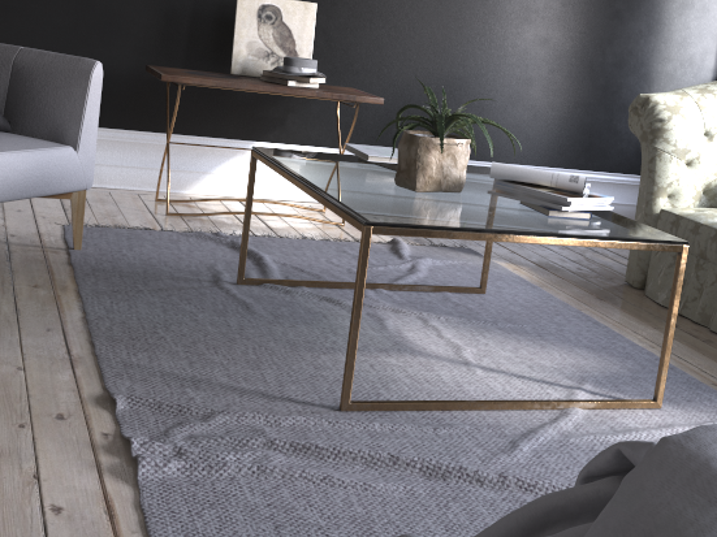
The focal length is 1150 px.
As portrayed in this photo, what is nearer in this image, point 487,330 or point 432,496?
point 432,496

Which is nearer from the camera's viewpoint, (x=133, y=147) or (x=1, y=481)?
(x=1, y=481)

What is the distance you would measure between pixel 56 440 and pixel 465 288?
2.38 meters

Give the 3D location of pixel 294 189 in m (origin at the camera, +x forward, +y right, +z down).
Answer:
(6.81, -0.37, -0.47)

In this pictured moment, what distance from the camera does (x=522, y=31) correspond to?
7047mm

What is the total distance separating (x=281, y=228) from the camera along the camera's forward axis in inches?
235

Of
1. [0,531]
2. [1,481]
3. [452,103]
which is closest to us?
[0,531]

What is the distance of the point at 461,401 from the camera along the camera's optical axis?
11.5 feet

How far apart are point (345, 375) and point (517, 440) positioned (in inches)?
20.6

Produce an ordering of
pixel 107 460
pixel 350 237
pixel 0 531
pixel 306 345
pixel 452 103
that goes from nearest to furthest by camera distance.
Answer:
pixel 0 531 < pixel 107 460 < pixel 306 345 < pixel 350 237 < pixel 452 103

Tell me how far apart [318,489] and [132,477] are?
0.43m

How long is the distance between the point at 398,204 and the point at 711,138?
2495 mm

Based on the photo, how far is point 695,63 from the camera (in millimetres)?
7477

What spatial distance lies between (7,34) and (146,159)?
0.97 meters

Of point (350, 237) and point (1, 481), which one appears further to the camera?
point (350, 237)

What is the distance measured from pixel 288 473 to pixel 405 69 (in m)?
4.38

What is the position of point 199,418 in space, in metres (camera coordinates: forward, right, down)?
(3.18, -0.42, 0.40)

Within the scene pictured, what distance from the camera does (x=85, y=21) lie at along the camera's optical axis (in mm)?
6273

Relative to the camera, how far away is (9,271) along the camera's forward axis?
14.8ft

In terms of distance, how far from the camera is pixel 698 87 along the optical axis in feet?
18.4

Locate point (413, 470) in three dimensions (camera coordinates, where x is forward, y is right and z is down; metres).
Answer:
(2.97, 0.14, 0.51)

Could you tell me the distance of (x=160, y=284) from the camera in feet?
14.9

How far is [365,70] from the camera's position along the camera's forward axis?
6806mm
